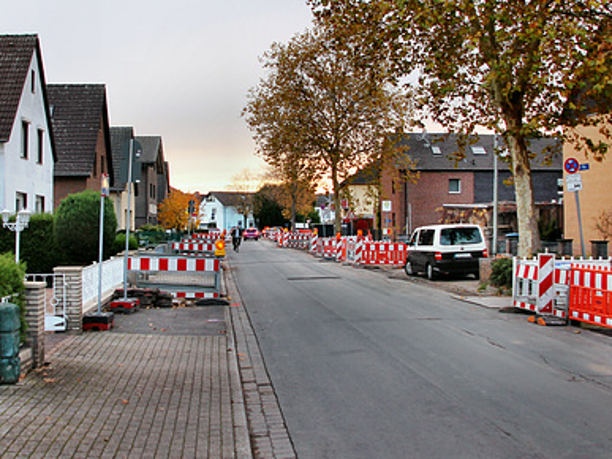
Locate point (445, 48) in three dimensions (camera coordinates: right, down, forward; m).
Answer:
(3.46, -4.52, 18.38)

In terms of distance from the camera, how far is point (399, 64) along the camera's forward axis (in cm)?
1898

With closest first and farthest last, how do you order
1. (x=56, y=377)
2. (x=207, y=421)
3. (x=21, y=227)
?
(x=207, y=421)
(x=56, y=377)
(x=21, y=227)

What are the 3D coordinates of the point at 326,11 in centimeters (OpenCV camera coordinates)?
(52, -554, 1856)

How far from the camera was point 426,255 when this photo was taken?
23.9 m

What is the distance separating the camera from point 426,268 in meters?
24.0

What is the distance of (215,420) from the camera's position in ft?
21.5

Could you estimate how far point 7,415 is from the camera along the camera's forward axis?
6374 millimetres

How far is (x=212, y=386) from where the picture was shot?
794 centimetres

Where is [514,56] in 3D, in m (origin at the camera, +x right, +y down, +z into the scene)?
(4.50, -3.75, 16.02)

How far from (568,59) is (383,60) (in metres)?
5.57

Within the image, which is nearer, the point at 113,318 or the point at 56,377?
the point at 56,377

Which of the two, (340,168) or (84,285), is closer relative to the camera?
(84,285)

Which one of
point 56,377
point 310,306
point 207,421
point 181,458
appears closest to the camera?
point 181,458

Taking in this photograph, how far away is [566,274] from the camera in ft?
43.6

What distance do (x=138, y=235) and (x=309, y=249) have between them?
19988 millimetres

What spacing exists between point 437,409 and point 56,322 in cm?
675

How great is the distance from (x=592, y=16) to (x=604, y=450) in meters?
12.9

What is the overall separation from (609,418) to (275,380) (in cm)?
350

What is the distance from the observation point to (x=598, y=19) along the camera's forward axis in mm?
16410

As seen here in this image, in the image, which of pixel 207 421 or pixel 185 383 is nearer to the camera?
pixel 207 421

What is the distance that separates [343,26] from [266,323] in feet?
28.5

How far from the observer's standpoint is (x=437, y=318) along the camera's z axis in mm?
13733
